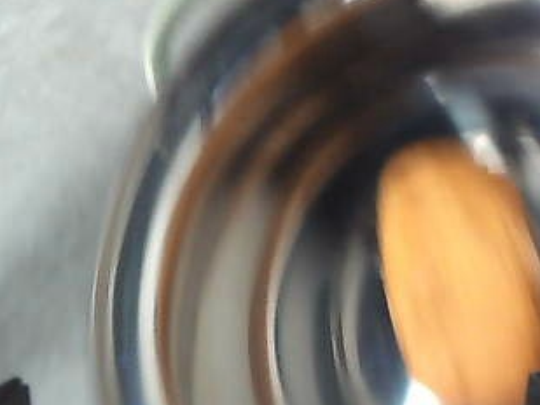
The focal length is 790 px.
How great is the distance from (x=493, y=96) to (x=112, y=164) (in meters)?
0.239

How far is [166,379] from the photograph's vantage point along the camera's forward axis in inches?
10.31

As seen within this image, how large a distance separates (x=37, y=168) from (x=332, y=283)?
9.16 inches

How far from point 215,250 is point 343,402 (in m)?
0.079

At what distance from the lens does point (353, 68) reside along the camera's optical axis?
284mm

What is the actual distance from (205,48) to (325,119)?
54 mm

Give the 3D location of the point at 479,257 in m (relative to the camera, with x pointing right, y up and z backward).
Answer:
(0.066, -0.017, -0.247)

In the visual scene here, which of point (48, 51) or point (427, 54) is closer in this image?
point (427, 54)

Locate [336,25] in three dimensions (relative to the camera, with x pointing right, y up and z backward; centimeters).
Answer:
(2.3, 6.0, -27.0)

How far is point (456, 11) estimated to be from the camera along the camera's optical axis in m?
0.262

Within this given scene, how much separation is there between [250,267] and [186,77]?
0.077 meters

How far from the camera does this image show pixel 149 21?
18.53 inches

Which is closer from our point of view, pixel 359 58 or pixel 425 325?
pixel 425 325

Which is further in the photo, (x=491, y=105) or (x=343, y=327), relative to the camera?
(x=343, y=327)

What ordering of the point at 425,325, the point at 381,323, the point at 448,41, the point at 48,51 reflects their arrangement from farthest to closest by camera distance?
1. the point at 48,51
2. the point at 381,323
3. the point at 448,41
4. the point at 425,325

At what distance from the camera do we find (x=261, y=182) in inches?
11.56

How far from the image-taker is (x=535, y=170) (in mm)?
298

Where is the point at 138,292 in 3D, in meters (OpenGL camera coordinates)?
(-0.044, -0.030, -0.267)

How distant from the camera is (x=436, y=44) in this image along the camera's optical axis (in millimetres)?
277

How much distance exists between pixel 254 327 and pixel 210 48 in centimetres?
10.8

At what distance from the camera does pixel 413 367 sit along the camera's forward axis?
25.4 centimetres

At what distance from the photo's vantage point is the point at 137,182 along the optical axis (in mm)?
271

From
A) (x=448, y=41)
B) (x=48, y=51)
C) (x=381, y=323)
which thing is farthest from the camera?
(x=48, y=51)
